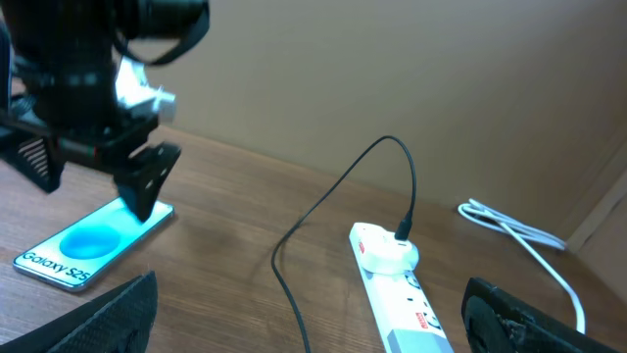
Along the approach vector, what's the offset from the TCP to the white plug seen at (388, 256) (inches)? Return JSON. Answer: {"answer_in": 8.6}
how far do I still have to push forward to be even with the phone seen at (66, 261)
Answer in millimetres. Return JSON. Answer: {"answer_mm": 156}
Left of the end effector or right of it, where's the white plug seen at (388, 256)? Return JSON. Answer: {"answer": "right"}
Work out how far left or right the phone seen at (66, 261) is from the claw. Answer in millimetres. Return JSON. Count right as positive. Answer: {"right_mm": -225}
